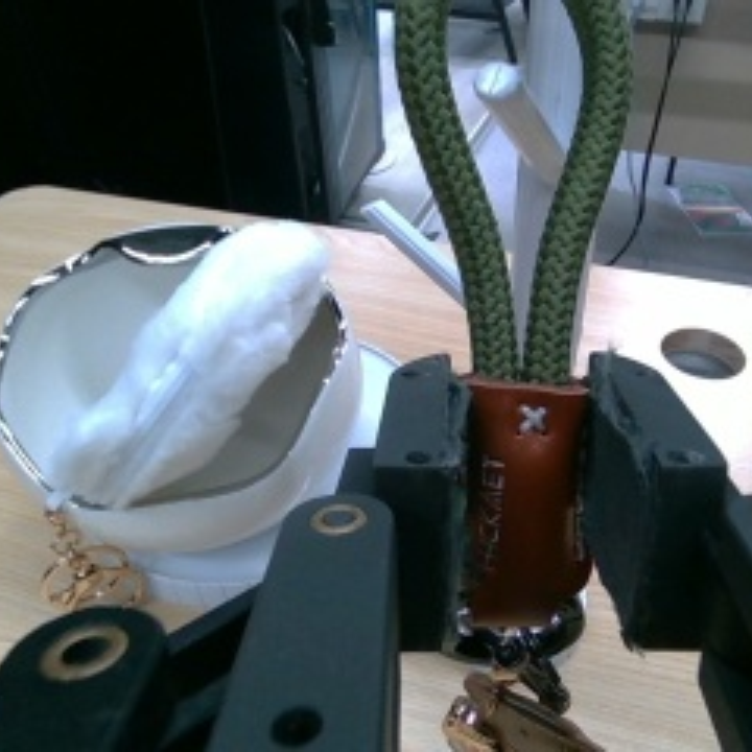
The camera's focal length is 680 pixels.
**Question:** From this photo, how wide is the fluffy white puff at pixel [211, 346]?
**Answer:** The fluffy white puff at pixel [211, 346] has a width of 1.4 inches.

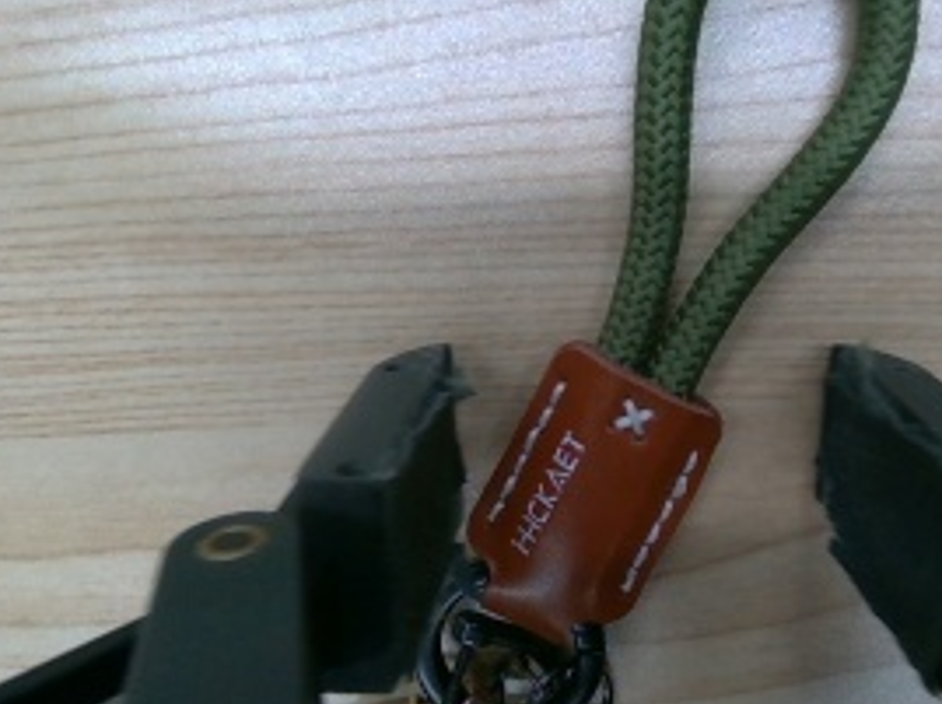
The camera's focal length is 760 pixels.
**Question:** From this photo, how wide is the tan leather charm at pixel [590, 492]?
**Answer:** The tan leather charm at pixel [590, 492] has a width of 0.9 inches.

